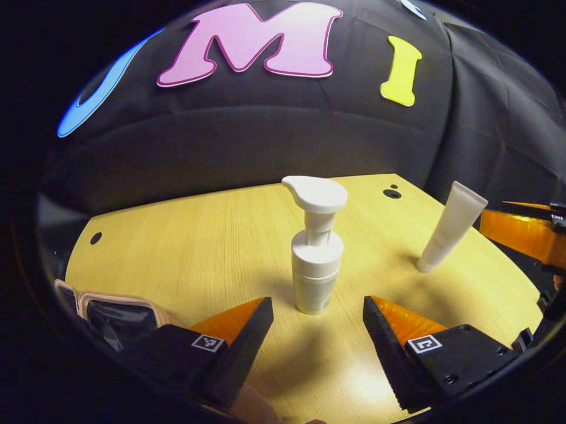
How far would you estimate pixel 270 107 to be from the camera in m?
0.346

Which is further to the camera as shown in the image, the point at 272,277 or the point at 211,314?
the point at 272,277

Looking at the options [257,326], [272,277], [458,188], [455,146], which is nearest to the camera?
[257,326]

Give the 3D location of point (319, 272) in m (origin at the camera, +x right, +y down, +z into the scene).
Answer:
(0.029, 0.057, 0.150)

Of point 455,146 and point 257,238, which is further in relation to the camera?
point 455,146

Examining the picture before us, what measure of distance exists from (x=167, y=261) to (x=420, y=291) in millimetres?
442

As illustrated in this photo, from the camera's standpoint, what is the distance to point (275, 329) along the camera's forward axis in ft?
0.657

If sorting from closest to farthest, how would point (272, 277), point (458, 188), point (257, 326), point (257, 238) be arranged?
1. point (257, 326)
2. point (458, 188)
3. point (272, 277)
4. point (257, 238)

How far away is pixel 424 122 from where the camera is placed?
17.13 inches

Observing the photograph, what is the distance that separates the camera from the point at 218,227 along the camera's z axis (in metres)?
0.376

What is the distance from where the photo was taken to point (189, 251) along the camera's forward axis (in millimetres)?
320

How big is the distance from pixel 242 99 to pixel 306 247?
35.3 cm

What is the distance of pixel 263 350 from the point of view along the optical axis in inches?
6.76

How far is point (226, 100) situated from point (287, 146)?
0.192m

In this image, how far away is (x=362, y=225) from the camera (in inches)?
14.49

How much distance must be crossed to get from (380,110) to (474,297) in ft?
1.782

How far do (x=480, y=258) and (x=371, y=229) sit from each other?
0.965 ft

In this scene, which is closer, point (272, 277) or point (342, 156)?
point (272, 277)

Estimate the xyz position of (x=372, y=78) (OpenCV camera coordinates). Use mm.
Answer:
(190, -376, 315)

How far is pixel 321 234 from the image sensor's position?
0.137 metres

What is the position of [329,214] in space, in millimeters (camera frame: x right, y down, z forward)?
(30, 2, 122)

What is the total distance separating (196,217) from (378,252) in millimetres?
389

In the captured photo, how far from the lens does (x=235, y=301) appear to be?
0.778 ft
